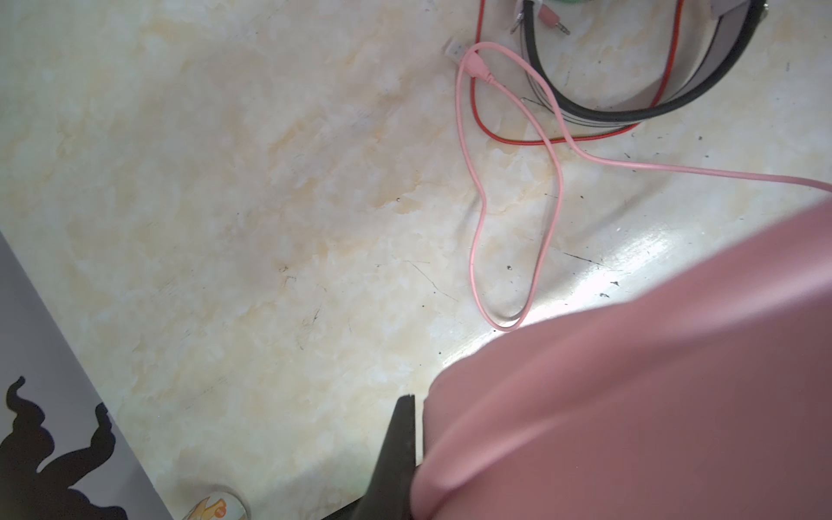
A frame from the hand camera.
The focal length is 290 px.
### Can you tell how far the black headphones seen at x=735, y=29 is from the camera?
8.3 inches

